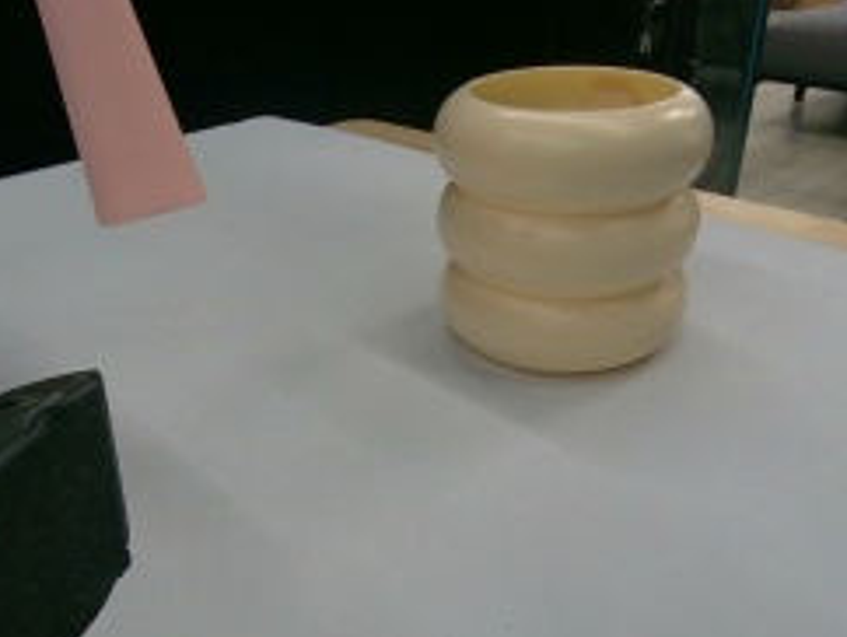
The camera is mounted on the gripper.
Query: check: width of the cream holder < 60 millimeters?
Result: No
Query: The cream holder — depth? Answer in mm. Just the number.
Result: 265
